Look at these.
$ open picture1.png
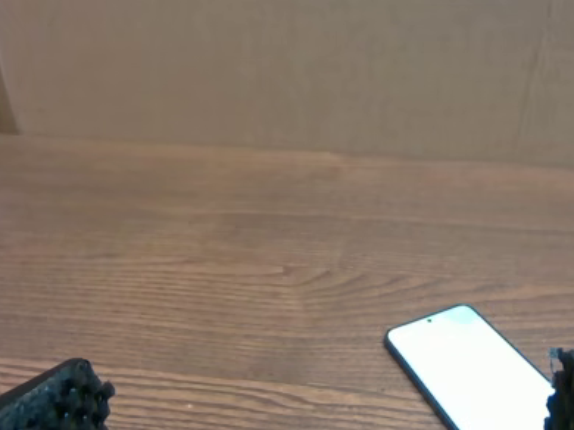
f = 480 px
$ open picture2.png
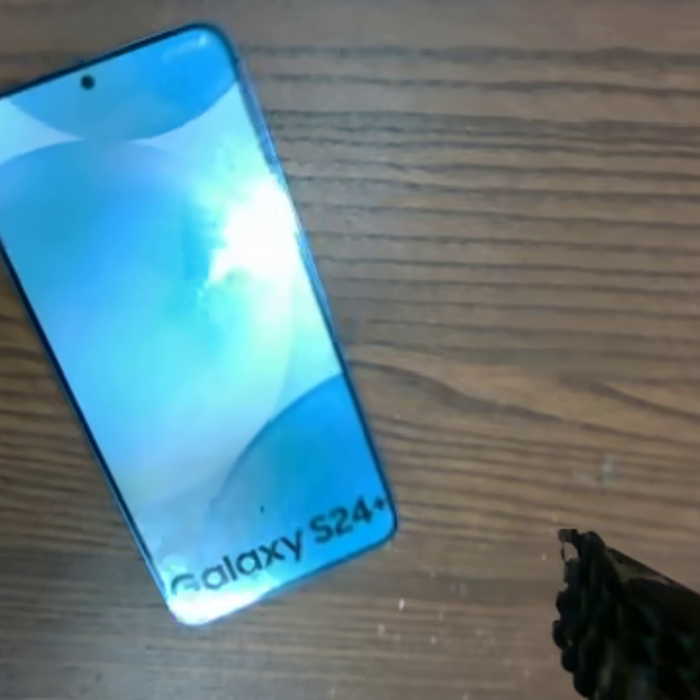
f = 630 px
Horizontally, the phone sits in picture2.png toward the left.
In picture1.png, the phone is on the right.
